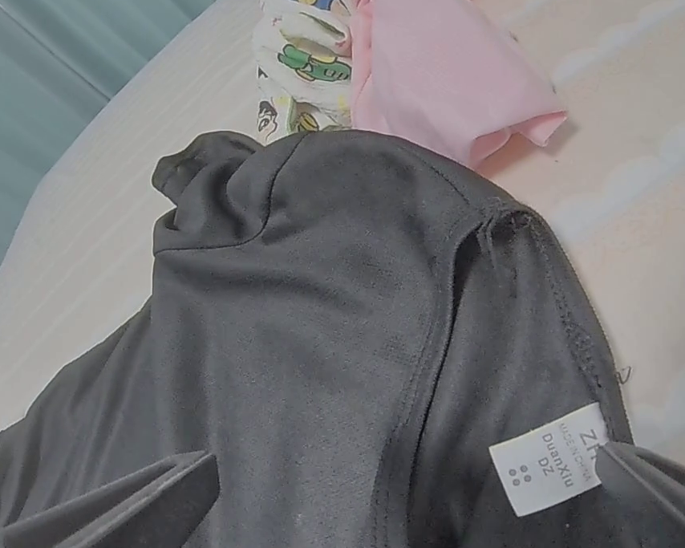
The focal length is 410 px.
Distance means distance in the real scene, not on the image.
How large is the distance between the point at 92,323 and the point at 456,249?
0.354 metres

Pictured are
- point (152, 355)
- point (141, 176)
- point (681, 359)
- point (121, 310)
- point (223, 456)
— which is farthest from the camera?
point (141, 176)

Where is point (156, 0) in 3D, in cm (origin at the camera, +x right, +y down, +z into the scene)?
(-65.6, -90.8, 119.1)

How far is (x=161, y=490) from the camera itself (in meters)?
0.074

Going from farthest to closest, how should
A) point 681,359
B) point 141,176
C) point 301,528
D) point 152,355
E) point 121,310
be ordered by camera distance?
point 141,176 > point 121,310 > point 152,355 > point 301,528 > point 681,359

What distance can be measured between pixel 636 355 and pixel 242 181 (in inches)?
9.01

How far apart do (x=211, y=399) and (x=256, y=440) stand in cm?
4.3

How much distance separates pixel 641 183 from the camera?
13.0 centimetres

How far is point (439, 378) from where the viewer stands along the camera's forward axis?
14.3 cm

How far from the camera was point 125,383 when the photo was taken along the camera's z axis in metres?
0.260

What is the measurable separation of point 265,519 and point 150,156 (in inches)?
18.69

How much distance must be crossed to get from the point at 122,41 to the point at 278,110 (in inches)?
56.20

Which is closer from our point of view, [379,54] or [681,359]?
[681,359]

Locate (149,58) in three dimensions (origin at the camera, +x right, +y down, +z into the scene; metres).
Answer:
(-0.717, -0.760, 1.334)

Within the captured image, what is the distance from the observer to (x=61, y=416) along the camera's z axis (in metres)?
0.297

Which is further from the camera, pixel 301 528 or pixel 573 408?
pixel 301 528

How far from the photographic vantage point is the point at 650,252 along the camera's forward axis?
4.65 inches

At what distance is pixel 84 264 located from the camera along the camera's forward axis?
457 millimetres

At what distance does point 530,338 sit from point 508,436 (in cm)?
3.3

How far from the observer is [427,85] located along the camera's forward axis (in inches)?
6.56

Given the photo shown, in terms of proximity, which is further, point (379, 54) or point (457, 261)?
point (379, 54)

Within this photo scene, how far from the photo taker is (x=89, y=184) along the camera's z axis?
65.0 centimetres

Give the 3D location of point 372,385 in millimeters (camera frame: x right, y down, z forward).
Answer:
(11, 43, 157)
